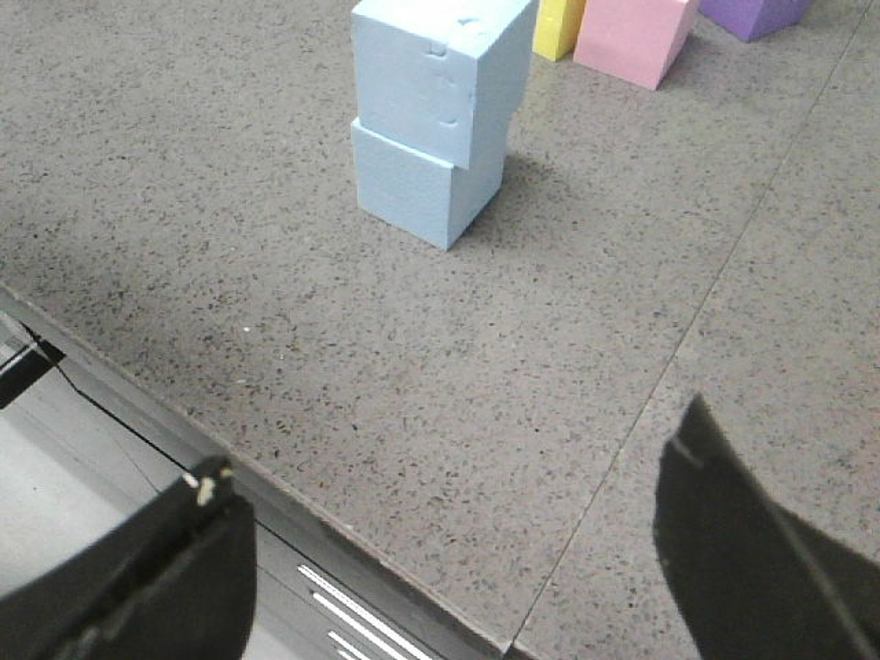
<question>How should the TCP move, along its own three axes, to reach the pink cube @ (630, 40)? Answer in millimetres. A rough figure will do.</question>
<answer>right by 118, up by 82, forward by 371</answer>
